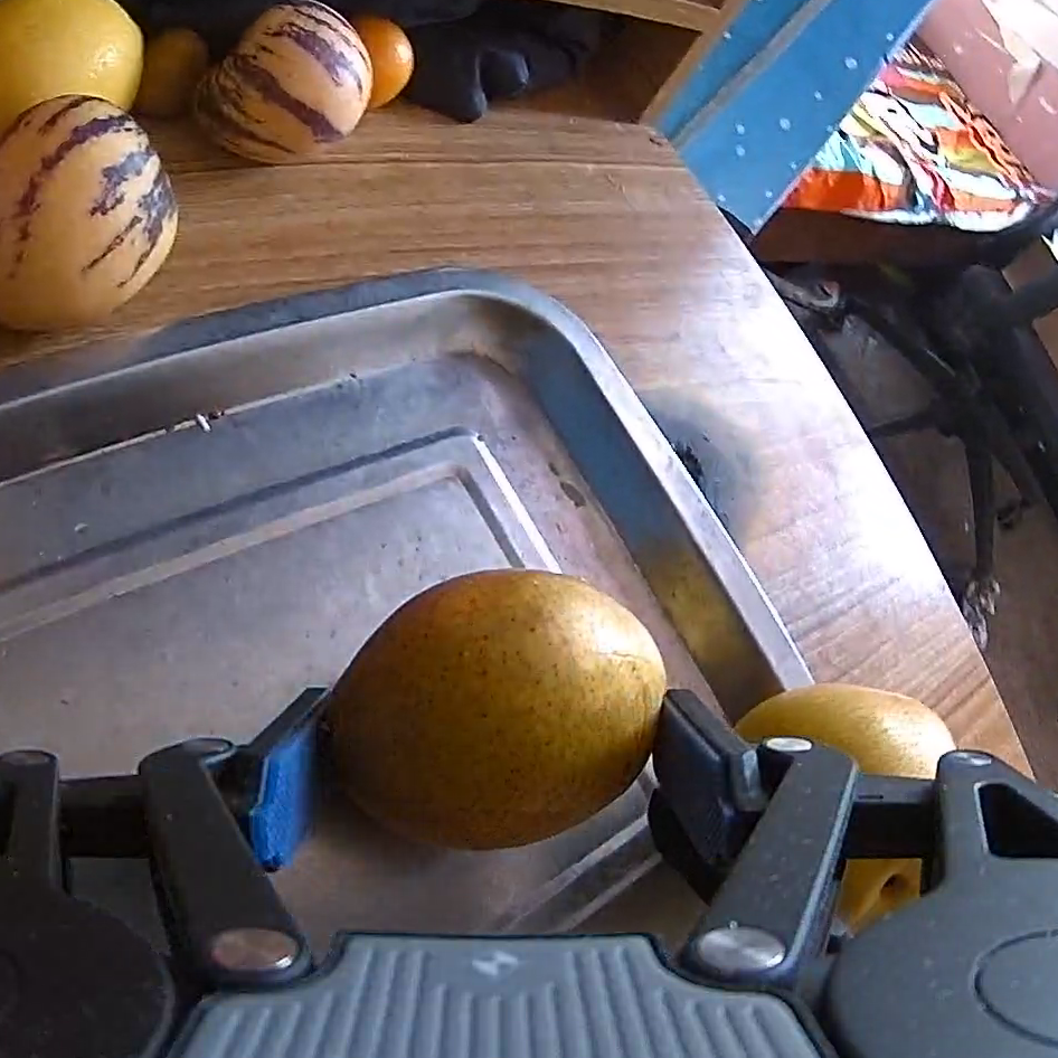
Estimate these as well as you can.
Is a metal tray in the frame? yes
Depth to the yellow round fruit at <38, 64>, please. If it isn't there, say 'null'. 16.4 cm
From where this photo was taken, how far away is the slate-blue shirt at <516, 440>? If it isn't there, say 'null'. null
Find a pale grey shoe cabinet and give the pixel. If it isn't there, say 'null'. null
